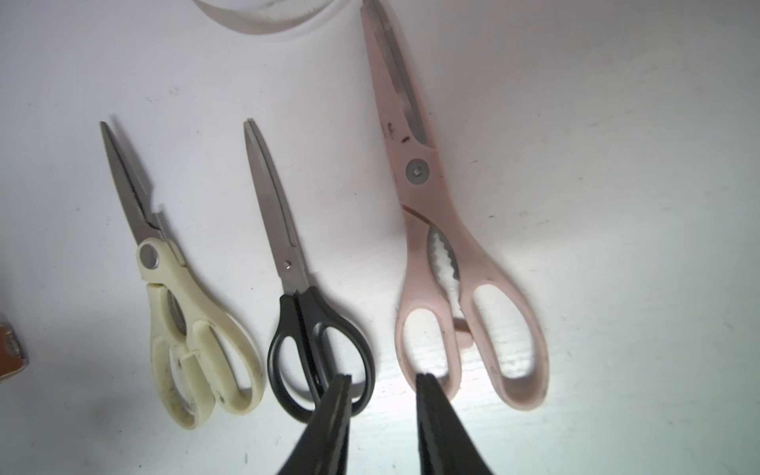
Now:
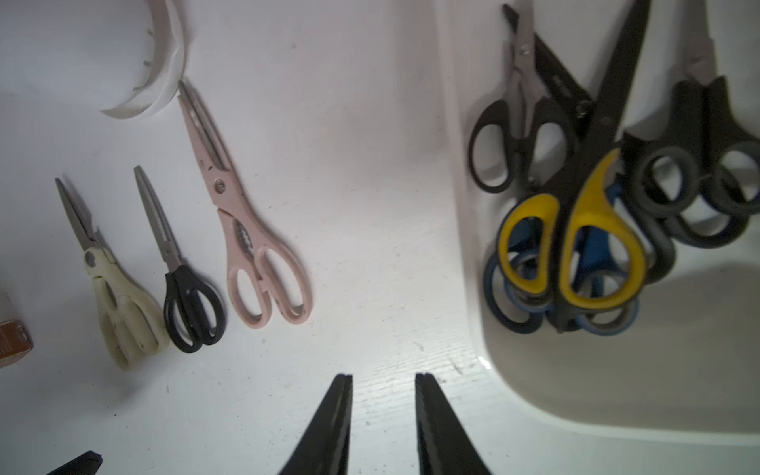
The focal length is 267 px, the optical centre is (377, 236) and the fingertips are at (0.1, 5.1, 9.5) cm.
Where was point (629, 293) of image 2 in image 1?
out of view
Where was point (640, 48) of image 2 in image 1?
out of view
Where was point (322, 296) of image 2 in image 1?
[563, 369]
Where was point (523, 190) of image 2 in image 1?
out of view
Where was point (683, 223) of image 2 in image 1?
out of view
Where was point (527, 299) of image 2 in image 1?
out of view
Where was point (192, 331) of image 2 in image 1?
[319, 391]
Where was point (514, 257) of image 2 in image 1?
out of view
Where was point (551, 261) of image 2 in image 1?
out of view
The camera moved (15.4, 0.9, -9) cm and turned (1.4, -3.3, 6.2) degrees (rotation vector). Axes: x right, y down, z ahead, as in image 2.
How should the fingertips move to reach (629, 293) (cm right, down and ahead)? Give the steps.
Same point in image 1: out of view, so can't triangulate
Depth by eye ≈ 13.0 cm
Right of the camera ≈ 12.3 cm
Down from the camera ≈ 2.6 cm
Offset = (right, down, depth) − fingertips = (12.3, 2.6, 13.0) − (0.1, 5.1, 9.5) = (12.2, -2.5, 3.5) cm
Would the fingertips close on that exact spot? no
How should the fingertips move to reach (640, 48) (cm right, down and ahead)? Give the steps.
Same point in image 1: out of view, so can't triangulate
Depth by eye ≈ 14.3 cm
Right of the camera ≈ 14.1 cm
Down from the camera ≈ -9.5 cm
Offset = (right, down, depth) − fingertips = (14.1, -9.5, 14.3) − (0.1, 5.1, 9.5) = (14.0, -14.6, 4.8) cm
Would the fingertips close on that exact spot? no
